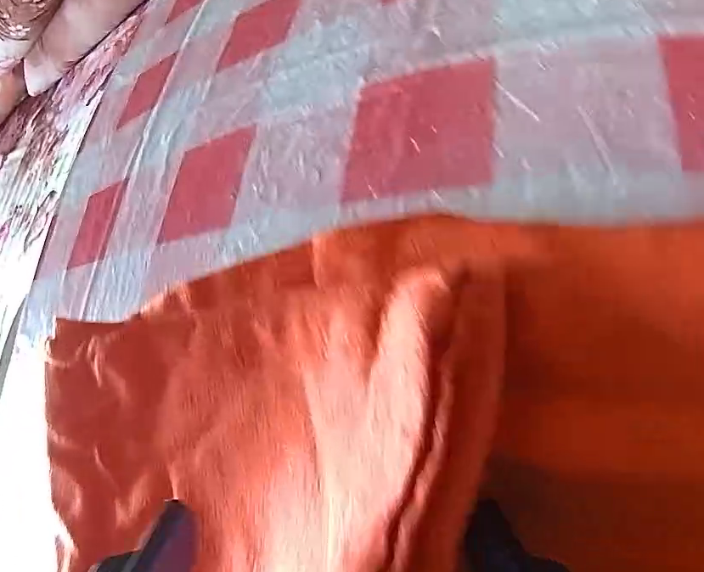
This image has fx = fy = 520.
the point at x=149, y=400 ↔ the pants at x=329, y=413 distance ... 3 inches
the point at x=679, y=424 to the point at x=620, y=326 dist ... 1 inch
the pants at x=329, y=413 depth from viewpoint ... 5 inches
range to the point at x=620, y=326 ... 4 inches
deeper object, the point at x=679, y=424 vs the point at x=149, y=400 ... the point at x=149, y=400
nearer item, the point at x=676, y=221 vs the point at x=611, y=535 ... the point at x=611, y=535
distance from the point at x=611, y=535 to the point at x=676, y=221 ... 3 inches
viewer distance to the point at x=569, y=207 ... 5 inches
